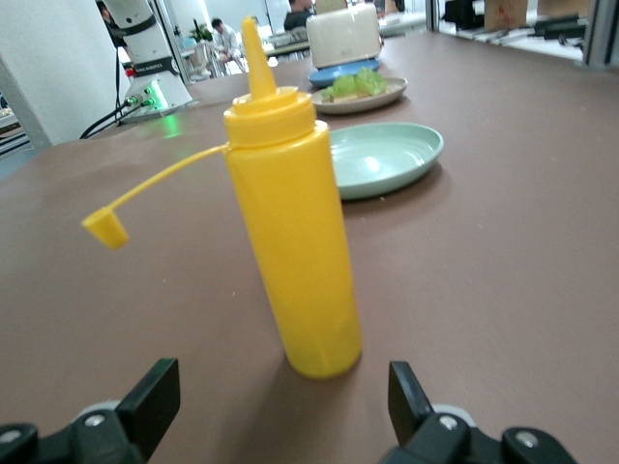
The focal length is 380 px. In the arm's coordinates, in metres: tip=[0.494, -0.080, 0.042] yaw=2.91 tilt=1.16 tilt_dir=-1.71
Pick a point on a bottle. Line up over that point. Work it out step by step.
Bottle: at (278, 157)
Where the gripper would land: (309, 428)
Gap right in the picture ≈ 0.017 m, after correcting for the viewing angle (in raw pixels, the point is left of the landing spot)
Gap up in the picture ≈ 0.028 m
Picture right, in the arm's axes = (cos(yaw), sin(yaw)) = (cos(2.91), sin(2.91)) = (-0.973, 0.230)
Picture up, in the arm's axes = (-sin(yaw), cos(yaw)) = (-0.230, -0.973)
Move = gap right × picture right + gap up × picture up = 0.017 × (-0.973, 0.230) + 0.028 × (-0.230, -0.973) = (-0.023, -0.023) m
Target = tip + move = (0.494, -0.080) + (-0.023, -0.023) = (0.471, -0.103) m
Length of the move = √((-0.023)² + (-0.023)²) = 0.033 m
Lined up already (within 0.02 m)? 0.033 ≥ 0.02, so no
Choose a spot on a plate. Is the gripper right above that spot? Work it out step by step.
Plate: at (379, 159)
Where the gripper would land: (309, 428)
Gap right in the picture ≈ 0.091 m
Gap up in the picture ≈ 0.329 m
Picture right, in the arm's axes = (cos(yaw), sin(yaw)) = (cos(2.91), sin(2.91)) = (-0.973, 0.230)
Picture up, in the arm's axes = (-sin(yaw), cos(yaw)) = (-0.230, -0.973)
Move = gap right × picture right + gap up × picture up = 0.091 × (-0.973, 0.230) + 0.329 × (-0.230, -0.973) = (-0.164, -0.299) m
Target = tip + move = (0.494, -0.080) + (-0.164, -0.299) = (0.330, -0.379) m
Length of the move = √((-0.164)² + (-0.299)²) = 0.341 m
Lined up (within 0.02 m)? 0.341 ≥ 0.02, so no
